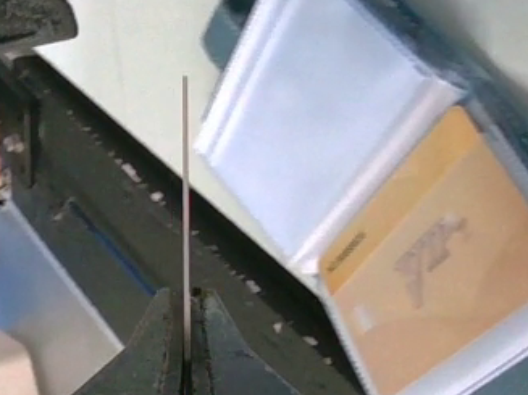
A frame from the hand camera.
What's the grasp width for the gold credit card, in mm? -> ~50 mm
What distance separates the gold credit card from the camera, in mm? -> ~193 mm
